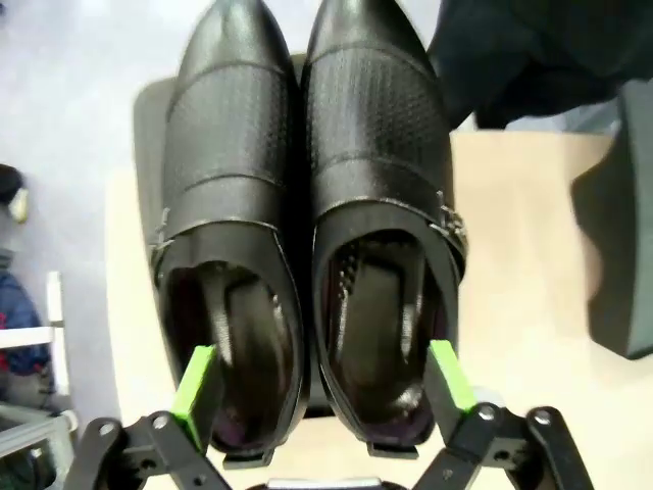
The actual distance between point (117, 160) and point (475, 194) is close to 137.4 cm.
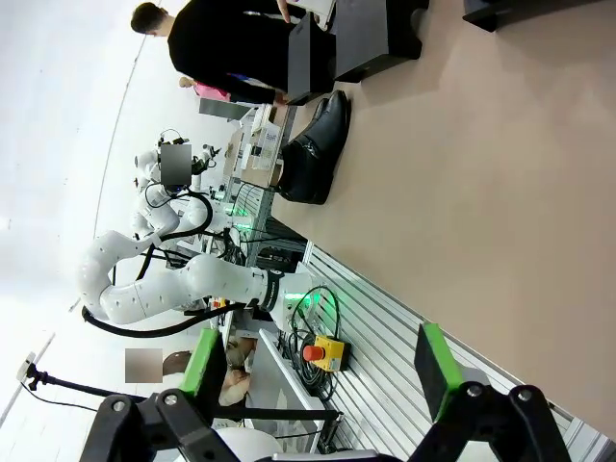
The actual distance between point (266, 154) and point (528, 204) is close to 183.1 cm.
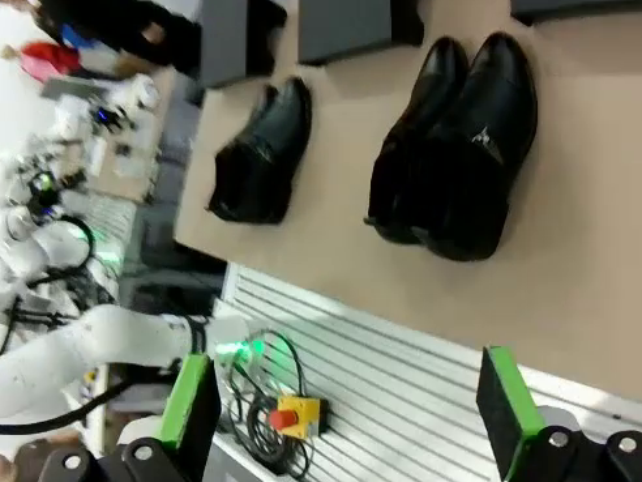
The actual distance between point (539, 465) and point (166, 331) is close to 93.5 cm.
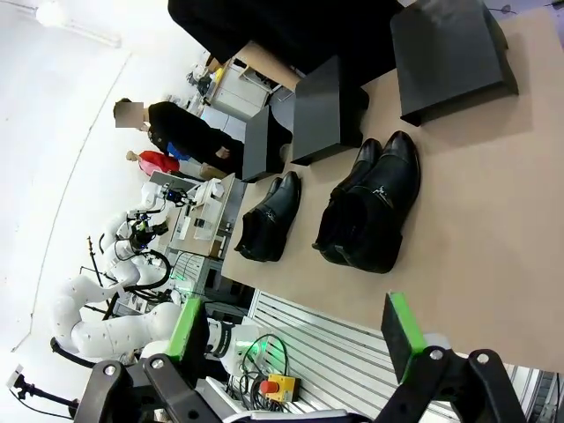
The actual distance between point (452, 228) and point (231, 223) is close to 181.8 cm.
